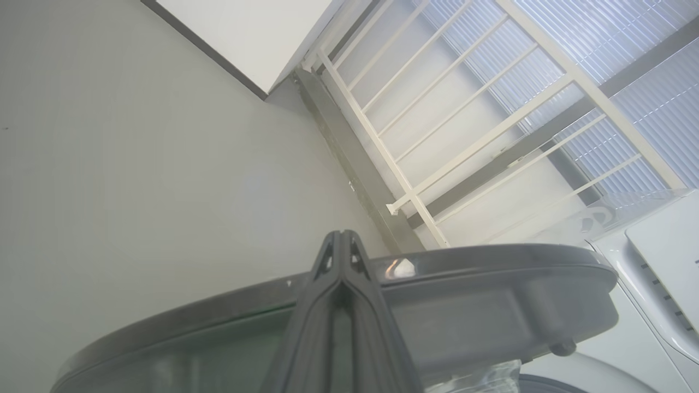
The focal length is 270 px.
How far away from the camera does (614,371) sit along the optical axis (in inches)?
11.89

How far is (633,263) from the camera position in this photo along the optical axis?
0.306 m

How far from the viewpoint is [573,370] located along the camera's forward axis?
0.332m

